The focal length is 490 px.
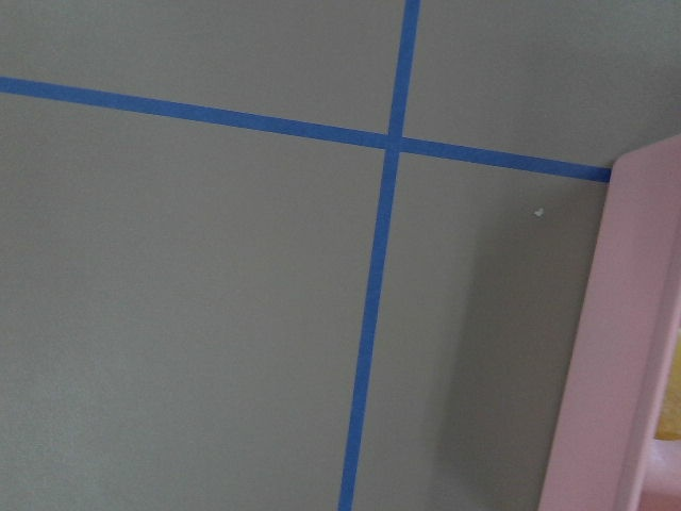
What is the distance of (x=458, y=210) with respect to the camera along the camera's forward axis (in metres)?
0.344

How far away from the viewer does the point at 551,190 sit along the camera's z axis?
346 millimetres

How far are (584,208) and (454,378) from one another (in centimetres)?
15.1

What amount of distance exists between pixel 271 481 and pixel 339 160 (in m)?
0.232

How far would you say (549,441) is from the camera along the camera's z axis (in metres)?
0.362

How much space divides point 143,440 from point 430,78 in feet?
1.049

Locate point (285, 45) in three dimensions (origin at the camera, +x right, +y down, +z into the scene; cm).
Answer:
(-3.7, -14.2, 32.9)

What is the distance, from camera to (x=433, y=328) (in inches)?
13.80

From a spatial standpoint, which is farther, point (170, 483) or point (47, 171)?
point (170, 483)

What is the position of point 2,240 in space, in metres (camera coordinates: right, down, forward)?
(-0.227, -0.012, 0.331)

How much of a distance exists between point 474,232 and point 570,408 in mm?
138

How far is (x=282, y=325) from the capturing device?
1.132ft

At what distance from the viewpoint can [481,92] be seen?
13.28 inches

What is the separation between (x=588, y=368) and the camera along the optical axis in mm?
325

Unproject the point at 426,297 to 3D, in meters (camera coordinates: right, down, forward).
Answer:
(0.060, 0.028, 0.348)

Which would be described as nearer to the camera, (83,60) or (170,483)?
(83,60)

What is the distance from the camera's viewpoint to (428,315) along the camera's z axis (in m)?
0.350

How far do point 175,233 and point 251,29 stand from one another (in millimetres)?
145

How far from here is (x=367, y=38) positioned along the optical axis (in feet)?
1.085

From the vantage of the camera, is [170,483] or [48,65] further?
[170,483]

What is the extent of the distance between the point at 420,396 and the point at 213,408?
0.483 ft
